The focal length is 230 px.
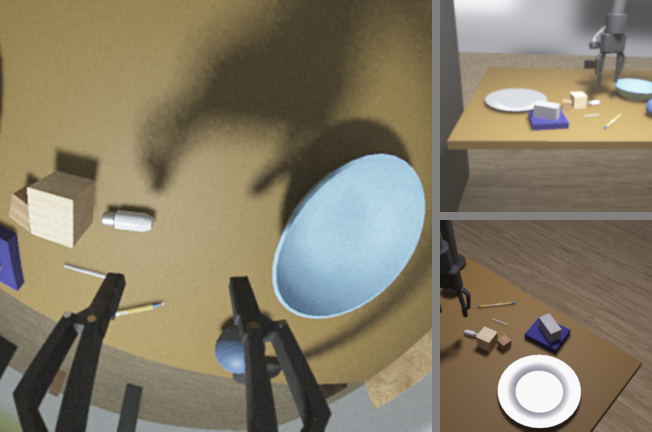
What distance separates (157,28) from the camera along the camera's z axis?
13.2 centimetres

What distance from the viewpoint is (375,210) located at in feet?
0.693

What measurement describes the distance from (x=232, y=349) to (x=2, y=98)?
1.228ft

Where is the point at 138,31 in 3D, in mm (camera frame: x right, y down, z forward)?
(-57, -146, 132)

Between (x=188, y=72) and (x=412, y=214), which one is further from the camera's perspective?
(x=412, y=214)

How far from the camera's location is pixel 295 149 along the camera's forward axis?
0.186m

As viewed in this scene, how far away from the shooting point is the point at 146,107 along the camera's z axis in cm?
16.2

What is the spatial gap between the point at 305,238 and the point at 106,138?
210mm

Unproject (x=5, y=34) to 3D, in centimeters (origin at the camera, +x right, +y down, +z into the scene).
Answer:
(-20.0, -18.5, 10.2)

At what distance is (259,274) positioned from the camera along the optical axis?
246mm

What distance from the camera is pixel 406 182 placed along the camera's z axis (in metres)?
0.163

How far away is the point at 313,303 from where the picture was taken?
223mm

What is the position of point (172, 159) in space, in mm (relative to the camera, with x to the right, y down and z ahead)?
(-35, -47, 183)

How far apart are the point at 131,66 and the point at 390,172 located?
23.9 centimetres

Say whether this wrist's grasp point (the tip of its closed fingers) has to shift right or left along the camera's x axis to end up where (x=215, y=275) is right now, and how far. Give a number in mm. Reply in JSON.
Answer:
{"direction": "right", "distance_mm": 25}

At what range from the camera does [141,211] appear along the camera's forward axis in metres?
0.203

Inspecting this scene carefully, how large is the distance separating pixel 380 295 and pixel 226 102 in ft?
1.194

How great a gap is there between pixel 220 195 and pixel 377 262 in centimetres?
20.3

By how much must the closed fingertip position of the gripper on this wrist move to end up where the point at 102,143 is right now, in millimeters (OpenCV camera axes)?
(-71, -105, 31)

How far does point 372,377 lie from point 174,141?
92.3 centimetres

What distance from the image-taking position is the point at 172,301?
10.23 inches

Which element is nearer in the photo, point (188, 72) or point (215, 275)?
point (188, 72)

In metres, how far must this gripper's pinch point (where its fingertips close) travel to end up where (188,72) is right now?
0.153
